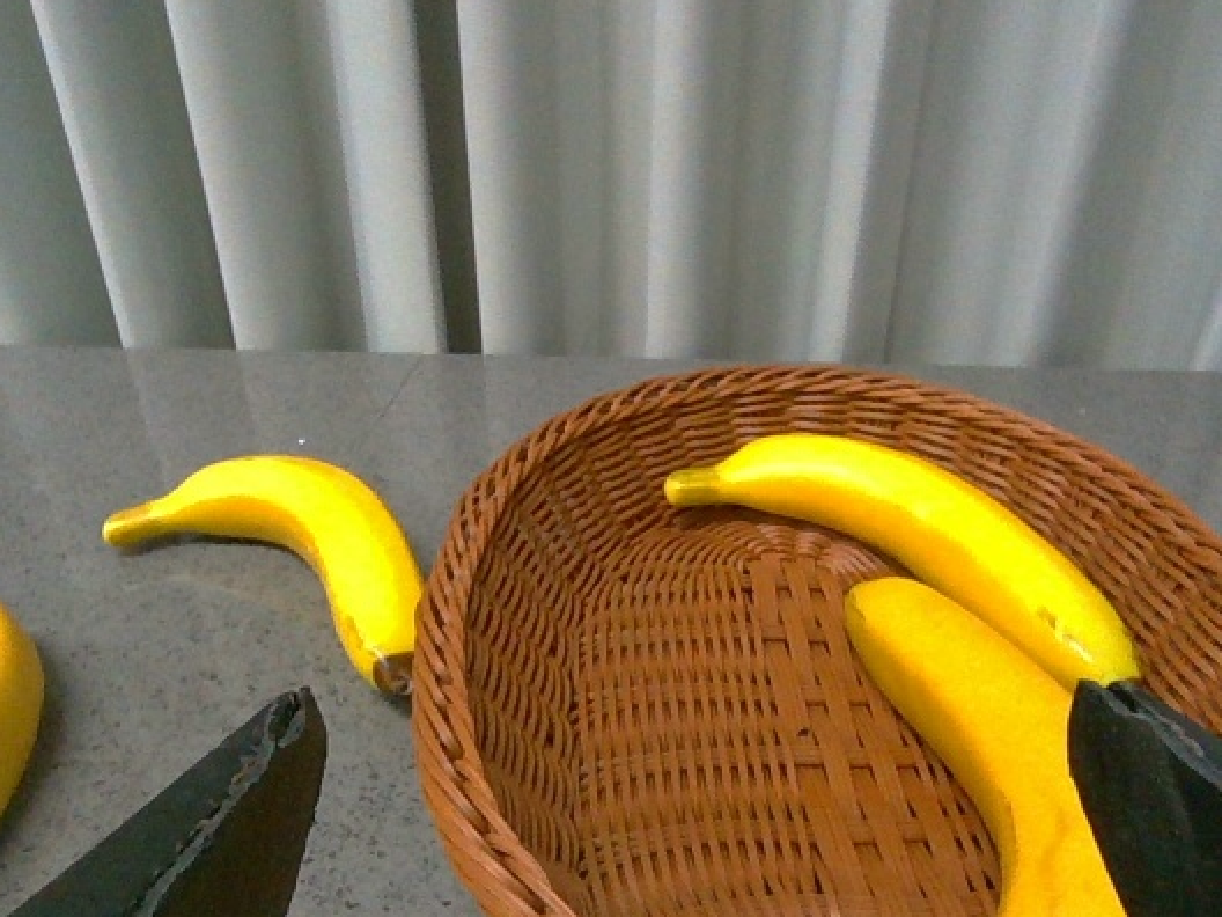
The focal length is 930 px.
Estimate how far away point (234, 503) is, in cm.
40.1
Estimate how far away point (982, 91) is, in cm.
55.9
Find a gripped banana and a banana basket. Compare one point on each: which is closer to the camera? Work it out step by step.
Gripped banana: at (894, 501), depth ≈ 36.3 cm
Banana basket: at (702, 827), depth ≈ 26.6 cm
Compare the depths: 26.6 < 36.3
Answer: banana basket
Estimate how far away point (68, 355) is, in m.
0.634
